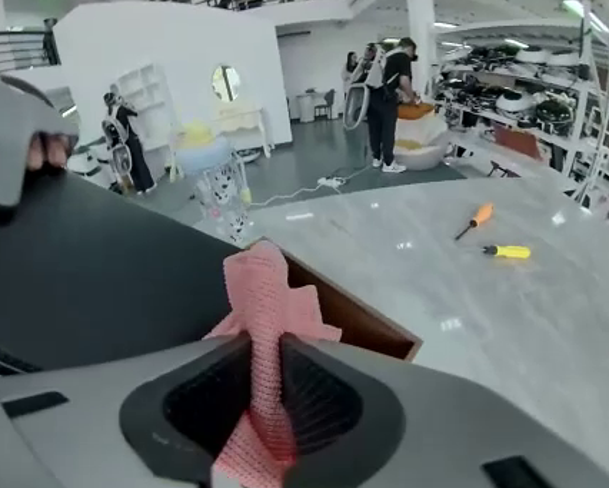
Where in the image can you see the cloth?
(258, 359)

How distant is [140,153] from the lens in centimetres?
266.0

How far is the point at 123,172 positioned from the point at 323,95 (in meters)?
5.044

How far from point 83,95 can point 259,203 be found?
4.224 metres

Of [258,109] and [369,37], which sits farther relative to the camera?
[369,37]

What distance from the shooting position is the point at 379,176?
2443 mm

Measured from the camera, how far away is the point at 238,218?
0.345 meters

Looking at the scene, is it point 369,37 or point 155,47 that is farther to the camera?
point 369,37

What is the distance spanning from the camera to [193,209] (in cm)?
235.2

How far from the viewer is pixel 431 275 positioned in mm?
334

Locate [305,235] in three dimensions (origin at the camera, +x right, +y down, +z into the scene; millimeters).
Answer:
(2, -17, 439)

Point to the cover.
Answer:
(90, 262)

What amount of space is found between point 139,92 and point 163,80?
501 mm

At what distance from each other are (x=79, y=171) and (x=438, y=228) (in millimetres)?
4262

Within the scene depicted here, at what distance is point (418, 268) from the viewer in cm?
34.8

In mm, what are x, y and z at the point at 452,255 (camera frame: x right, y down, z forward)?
(263, 23, 359)

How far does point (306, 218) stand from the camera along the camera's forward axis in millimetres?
485

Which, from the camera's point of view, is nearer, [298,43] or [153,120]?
[153,120]

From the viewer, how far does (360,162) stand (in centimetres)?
286.3
